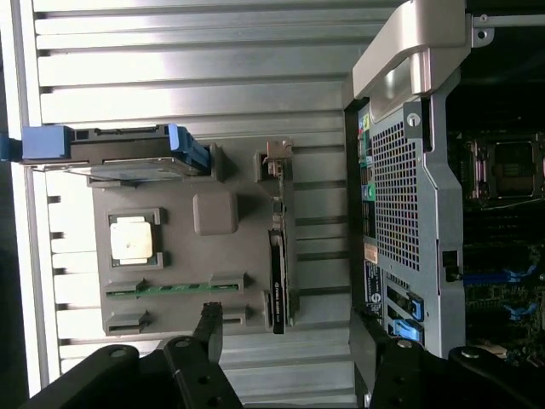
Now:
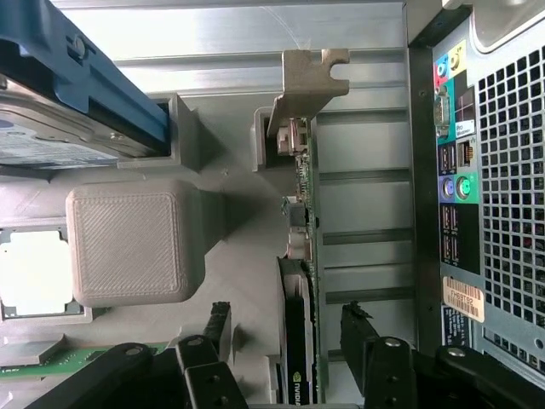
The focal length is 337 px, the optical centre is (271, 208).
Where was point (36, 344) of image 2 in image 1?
[129, 282]
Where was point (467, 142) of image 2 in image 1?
[370, 168]
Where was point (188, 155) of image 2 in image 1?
[219, 174]
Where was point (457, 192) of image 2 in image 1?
[368, 194]
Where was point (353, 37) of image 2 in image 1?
[314, 102]
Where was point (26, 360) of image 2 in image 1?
[128, 287]
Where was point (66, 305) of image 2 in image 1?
[148, 259]
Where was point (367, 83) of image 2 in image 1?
[324, 129]
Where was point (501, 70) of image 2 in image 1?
[381, 133]
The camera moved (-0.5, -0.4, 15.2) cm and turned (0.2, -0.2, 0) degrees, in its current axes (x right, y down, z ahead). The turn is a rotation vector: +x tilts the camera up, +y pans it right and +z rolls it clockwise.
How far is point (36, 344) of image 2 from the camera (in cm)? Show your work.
In image 1: (129, 282)
Lens distortion: small
With the camera's turn undone = (129, 282) rotated by (-0.2, 0.2, 0) degrees = (130, 283)
Disparity in x = 130 − 36 = 94 px
Pixels from centre = 130 − 271 = -141 px
Depth = (focal length × move right − pixels from centre × move ahead) / disparity = (337 × (-0.5) − (-141) × 15.2) / 94 = (-168.5 − (-2143.2)) / 94 = 1974.7 / 94 = 21.0 cm
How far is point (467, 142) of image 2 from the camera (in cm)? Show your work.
In image 1: (370, 168)
Lens distortion: small
With the camera's turn undone = (370, 168) rotated by (-0.2, 0.2, 0) degrees = (371, 169)
Disparity in x = 371 − 467 = -96 px
Pixels from centre = 371 − 271 = 100 px
Depth = (focal length × move right − pixels from centre × move ahead) / disparity = (337 × (-0.5) − 100 × 15.2) / (-96) = (-168.5 − 1520) / (-96) = -1688.5 / (-96) = 17.6 cm
